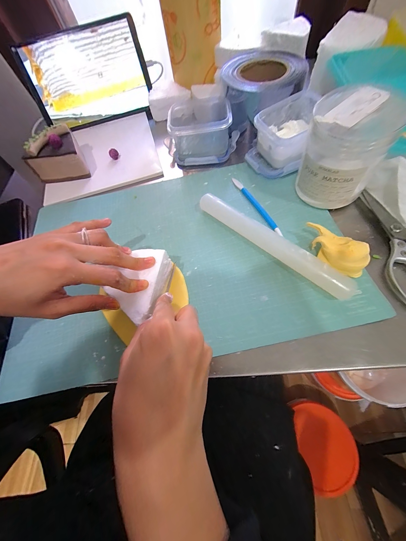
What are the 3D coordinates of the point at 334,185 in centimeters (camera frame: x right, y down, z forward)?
(16.2, -10.4, 25.3)

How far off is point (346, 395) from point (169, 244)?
0.76 metres

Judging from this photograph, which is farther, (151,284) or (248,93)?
(248,93)

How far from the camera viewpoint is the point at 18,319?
10.57 inches

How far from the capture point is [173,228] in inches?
12.41

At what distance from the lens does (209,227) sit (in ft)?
1.01

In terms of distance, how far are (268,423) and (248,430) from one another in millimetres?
29

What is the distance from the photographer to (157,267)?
22.6 centimetres

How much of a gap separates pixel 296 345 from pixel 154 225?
25.2 cm

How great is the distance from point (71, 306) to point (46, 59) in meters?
0.52

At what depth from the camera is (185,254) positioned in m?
0.29

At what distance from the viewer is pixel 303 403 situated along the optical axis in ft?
2.15

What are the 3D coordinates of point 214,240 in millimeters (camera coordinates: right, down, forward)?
(17, -43, 296)

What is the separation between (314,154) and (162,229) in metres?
0.22

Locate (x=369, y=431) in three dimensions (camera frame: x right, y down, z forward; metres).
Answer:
(0.615, 0.596, 0.760)

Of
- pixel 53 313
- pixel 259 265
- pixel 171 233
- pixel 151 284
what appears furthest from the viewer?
pixel 171 233

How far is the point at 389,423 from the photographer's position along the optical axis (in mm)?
758

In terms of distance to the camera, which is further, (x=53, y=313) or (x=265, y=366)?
(x=265, y=366)

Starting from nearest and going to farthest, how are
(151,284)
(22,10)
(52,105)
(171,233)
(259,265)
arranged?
(151,284) → (259,265) → (171,233) → (52,105) → (22,10)

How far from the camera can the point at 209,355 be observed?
15.4 centimetres

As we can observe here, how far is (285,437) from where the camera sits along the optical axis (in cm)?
28.1

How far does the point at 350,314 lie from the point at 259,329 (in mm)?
102
